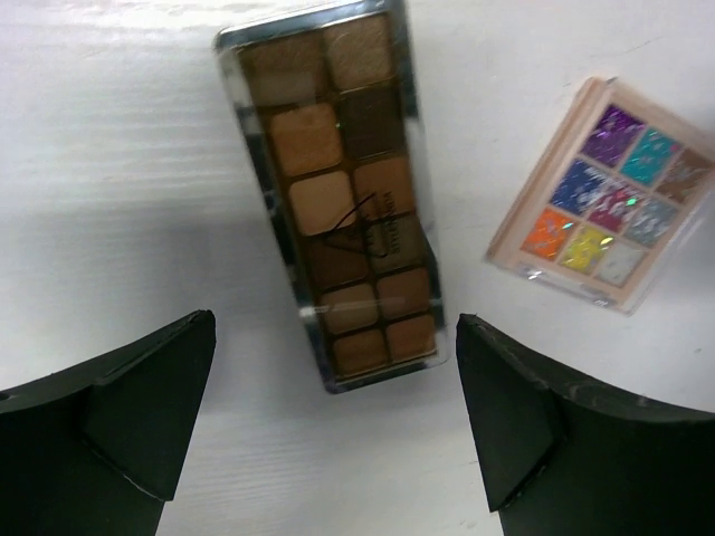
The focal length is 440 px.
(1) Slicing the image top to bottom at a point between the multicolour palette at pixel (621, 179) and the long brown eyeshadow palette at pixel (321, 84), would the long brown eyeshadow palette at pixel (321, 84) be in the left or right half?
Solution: left
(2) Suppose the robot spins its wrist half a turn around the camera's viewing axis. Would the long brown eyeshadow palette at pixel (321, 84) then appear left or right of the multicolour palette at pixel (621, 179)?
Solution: right
